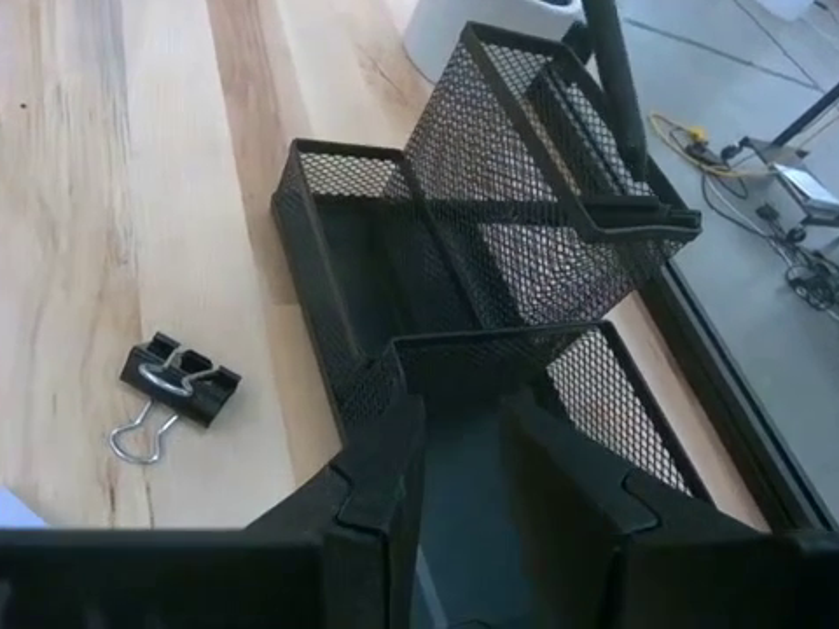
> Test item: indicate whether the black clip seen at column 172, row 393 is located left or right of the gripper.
Left.
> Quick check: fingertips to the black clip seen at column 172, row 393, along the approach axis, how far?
60 millimeters.
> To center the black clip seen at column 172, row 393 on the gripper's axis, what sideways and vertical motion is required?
84 millimeters to the left, 29 millimeters down.
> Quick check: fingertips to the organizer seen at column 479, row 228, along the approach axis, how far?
116 millimeters.
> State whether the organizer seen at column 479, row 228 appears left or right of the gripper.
Right.
